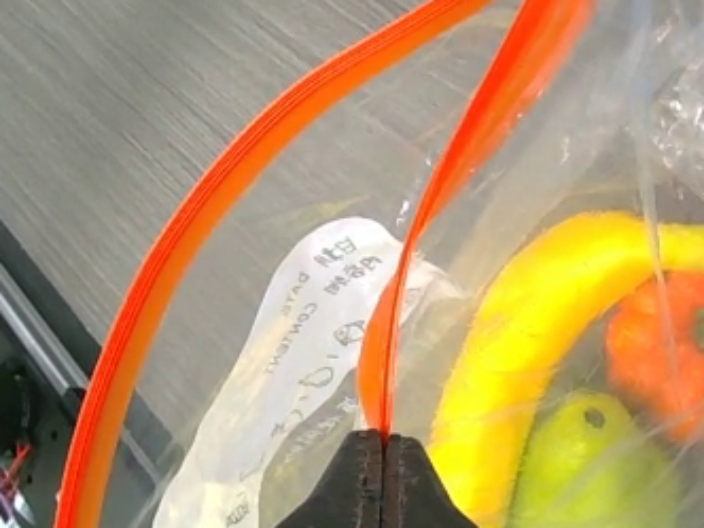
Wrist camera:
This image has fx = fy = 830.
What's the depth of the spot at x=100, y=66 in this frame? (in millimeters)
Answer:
about 576mm
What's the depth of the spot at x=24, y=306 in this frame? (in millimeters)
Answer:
about 597mm
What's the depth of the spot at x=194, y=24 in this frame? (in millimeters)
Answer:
about 528mm
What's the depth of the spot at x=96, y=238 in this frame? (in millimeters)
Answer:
about 560mm
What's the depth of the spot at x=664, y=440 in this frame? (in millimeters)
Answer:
about 299mm
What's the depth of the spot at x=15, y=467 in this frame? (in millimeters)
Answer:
about 561mm
